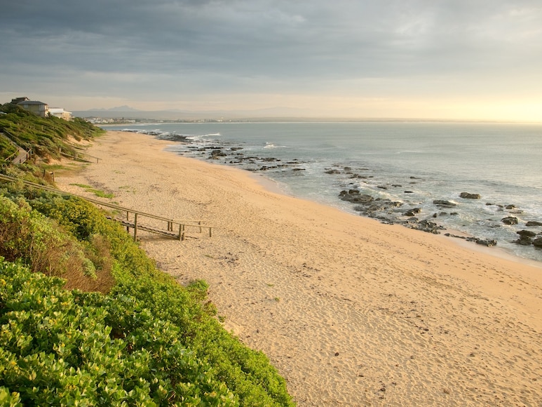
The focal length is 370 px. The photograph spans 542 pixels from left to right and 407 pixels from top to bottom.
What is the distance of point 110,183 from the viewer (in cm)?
2486

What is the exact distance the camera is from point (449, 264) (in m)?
15.2

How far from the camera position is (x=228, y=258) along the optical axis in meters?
13.7

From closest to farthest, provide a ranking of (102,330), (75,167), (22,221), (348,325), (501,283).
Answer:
(102,330), (22,221), (348,325), (501,283), (75,167)

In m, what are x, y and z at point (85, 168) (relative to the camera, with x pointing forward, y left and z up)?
(30.10, 14.71, 2.75)

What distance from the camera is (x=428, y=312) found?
10680 mm

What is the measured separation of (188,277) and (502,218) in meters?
21.2

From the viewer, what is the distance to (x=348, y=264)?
46.0 ft

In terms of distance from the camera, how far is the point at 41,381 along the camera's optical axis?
10.5 ft

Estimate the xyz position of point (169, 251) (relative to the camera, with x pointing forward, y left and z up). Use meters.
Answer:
(13.81, 3.71, -1.76)

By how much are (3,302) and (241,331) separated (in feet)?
19.0

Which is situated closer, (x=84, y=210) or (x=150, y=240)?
(x=84, y=210)

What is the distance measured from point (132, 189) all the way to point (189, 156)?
30.5 m

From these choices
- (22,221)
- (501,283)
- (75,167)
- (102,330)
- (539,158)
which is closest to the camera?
(102,330)

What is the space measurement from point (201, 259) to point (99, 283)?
599 cm

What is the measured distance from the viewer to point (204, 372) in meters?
4.35

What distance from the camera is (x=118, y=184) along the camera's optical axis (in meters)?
24.6

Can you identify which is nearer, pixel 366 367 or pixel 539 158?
pixel 366 367

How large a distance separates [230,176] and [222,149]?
32291 mm

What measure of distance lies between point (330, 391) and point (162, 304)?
3.81 meters

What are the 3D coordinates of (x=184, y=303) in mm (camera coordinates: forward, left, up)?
(6520, 1500, -1731)

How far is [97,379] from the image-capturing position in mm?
3566

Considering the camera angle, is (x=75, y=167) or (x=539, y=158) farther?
(x=539, y=158)
